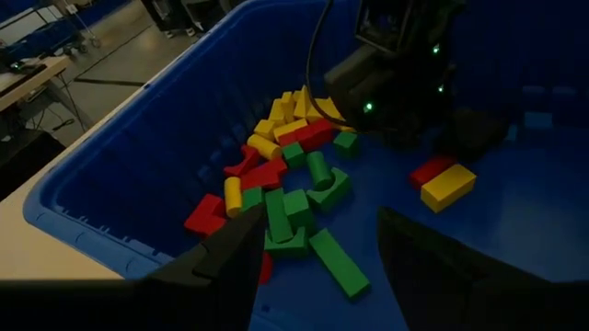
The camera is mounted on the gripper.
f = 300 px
To bring the tool in line with the yellow brick at pixel column 451, row 185, nudge it right.
In the gripper's forward direction, the gap from the tips to the yellow brick at pixel column 451, row 185 measures 25cm.
